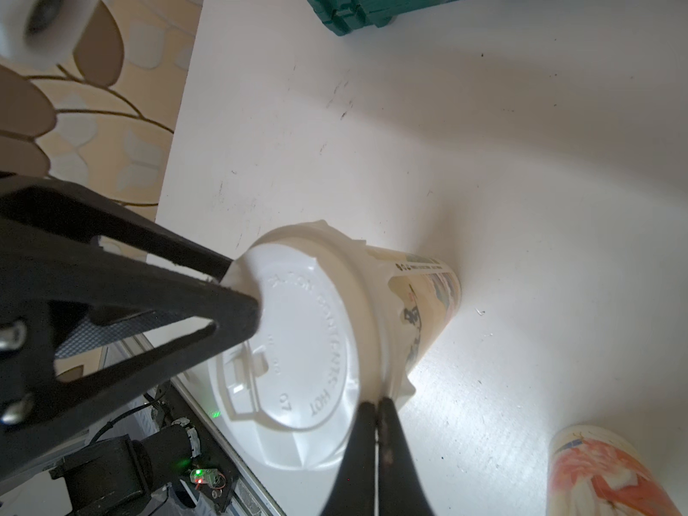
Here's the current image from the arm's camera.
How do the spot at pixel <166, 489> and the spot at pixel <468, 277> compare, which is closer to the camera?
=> The spot at pixel <468, 277>.
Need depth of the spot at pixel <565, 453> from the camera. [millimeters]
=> 175 millimeters.
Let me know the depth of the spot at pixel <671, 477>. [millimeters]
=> 169 millimeters.
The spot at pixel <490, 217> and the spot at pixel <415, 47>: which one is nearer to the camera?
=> The spot at pixel <490, 217>.
